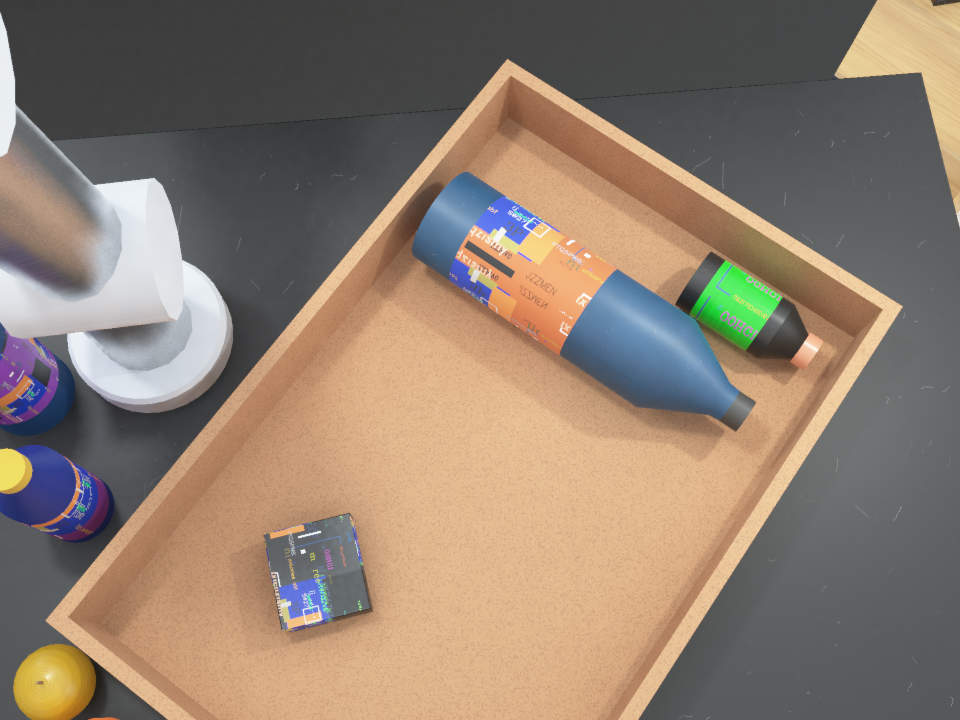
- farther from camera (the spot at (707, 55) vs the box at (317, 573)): the spot at (707, 55)
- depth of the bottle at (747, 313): 91.7 centimeters
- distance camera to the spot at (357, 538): 90.6 centimeters
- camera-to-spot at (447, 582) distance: 90.0 centimeters
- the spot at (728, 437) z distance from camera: 94.0 centimeters
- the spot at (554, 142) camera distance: 101.6 centimeters
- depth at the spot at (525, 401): 94.8 centimeters
